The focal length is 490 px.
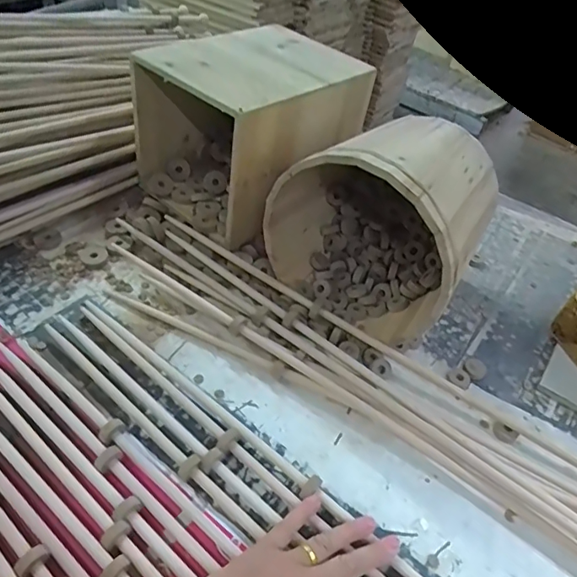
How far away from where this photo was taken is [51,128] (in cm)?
65.0

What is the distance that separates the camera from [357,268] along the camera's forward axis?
0.65 metres

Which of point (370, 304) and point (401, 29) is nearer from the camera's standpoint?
point (370, 304)

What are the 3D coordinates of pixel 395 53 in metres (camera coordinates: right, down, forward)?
(0.346, -0.761, 1.586)

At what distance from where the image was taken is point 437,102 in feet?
7.06

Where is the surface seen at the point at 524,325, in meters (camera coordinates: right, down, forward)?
(0.316, 0.049, 0.657)

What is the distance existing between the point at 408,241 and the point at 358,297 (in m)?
0.10

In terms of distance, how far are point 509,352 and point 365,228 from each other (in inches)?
9.52

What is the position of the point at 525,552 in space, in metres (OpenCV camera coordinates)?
(0.219, 0.244, 0.452)

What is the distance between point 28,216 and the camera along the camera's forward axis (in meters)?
0.65

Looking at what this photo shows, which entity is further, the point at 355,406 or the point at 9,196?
the point at 9,196

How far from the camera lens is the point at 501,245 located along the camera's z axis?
774 mm

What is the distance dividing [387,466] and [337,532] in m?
0.10

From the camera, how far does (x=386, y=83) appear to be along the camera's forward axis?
1.66 m

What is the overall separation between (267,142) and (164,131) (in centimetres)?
18.7

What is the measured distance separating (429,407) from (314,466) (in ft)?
0.49

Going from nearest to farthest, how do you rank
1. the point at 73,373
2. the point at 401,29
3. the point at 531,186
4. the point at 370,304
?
the point at 73,373, the point at 370,304, the point at 401,29, the point at 531,186

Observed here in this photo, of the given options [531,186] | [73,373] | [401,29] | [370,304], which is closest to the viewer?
[73,373]

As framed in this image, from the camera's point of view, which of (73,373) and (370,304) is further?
(370,304)

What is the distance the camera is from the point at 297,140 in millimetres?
629

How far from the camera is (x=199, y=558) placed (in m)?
0.42

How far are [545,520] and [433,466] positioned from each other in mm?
112

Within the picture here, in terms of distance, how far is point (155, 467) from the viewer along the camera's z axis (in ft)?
1.53
